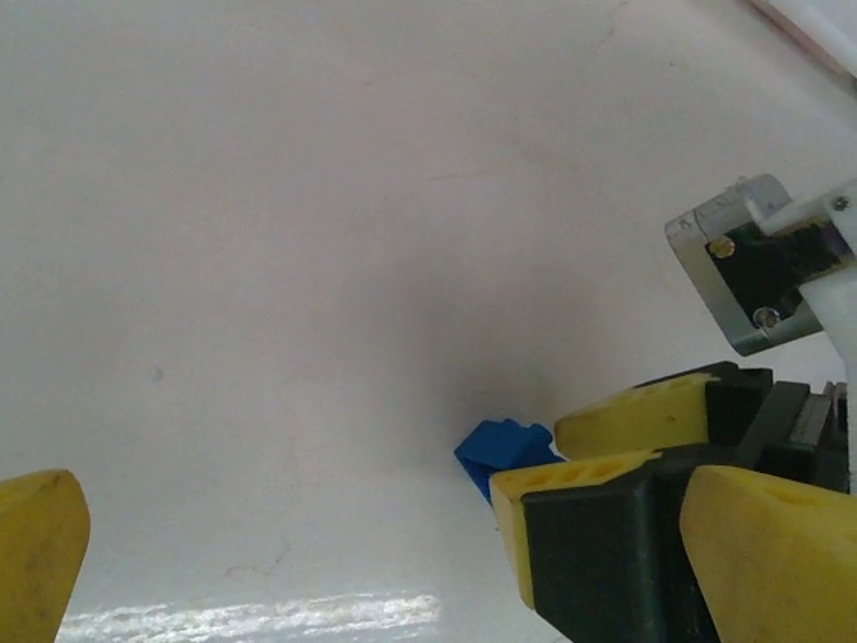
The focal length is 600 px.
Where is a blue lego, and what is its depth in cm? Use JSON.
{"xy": [498, 445], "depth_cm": 21.9}
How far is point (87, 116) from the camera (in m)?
0.182
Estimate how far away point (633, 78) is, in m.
0.295
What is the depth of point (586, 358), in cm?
26.2
